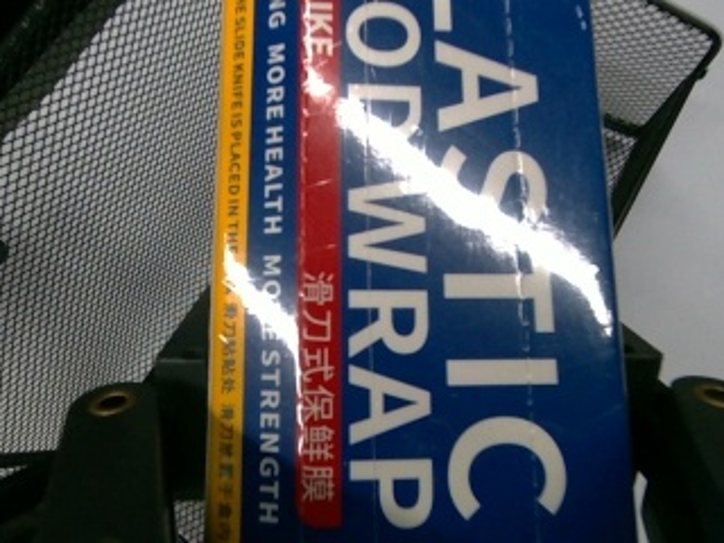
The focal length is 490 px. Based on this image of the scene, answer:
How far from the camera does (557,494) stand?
0.235 feet

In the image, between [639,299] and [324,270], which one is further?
[639,299]

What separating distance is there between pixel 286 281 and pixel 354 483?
0.103 ft

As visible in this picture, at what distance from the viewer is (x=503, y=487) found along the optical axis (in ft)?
0.235

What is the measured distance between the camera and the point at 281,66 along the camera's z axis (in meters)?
0.081

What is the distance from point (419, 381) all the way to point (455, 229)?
0.024 m

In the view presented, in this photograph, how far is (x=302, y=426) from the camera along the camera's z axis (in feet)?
0.238

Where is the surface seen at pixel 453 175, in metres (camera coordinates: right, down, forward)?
(0.015, -0.015, 0.079)

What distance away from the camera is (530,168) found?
8.0cm

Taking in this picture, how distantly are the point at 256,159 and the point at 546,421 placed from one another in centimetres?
6.0

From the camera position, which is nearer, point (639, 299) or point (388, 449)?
point (388, 449)

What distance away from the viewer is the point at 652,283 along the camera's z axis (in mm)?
245

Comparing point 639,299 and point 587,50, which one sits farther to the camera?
point 639,299

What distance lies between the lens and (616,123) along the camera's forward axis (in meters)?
0.254

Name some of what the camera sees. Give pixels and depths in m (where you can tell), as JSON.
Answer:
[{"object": "box", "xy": [419, 281], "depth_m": 0.076}, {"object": "basket mesh", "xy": [57, 213]}]

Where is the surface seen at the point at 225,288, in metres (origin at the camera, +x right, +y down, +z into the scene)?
(-0.021, 0.003, 0.075)

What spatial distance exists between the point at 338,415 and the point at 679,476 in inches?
1.88

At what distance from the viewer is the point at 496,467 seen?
0.072 m
